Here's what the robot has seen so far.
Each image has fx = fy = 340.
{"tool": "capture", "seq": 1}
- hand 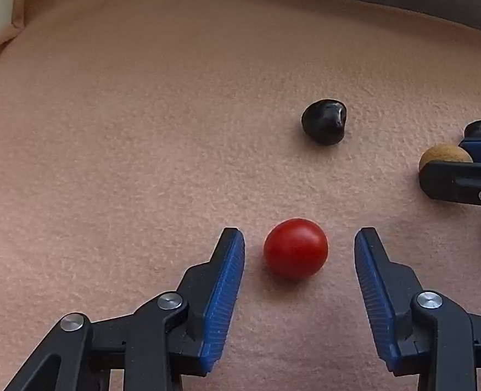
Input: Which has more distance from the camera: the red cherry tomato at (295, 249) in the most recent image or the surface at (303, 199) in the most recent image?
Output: the surface at (303, 199) in the most recent image
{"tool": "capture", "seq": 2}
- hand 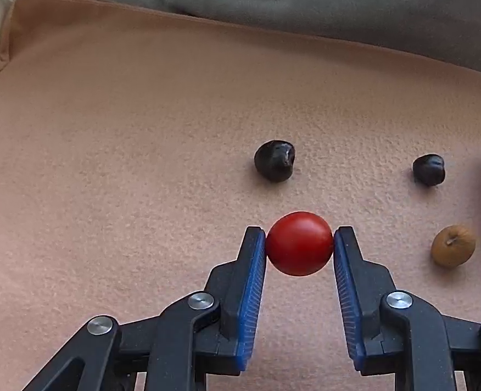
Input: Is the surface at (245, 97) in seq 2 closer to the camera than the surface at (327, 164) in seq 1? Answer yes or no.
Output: no
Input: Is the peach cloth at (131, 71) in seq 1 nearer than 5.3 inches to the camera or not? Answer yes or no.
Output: no
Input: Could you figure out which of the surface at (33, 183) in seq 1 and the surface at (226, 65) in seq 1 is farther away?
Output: the surface at (226, 65) in seq 1
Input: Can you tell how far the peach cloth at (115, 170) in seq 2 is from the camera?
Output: 7.5 inches
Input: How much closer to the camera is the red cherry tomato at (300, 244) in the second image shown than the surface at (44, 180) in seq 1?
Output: 1.3 inches
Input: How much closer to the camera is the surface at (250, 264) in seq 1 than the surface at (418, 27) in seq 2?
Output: 4.8 inches
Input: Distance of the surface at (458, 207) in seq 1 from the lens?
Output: 6.1 inches
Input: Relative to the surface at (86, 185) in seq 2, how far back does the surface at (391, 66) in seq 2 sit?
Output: 4.3 inches
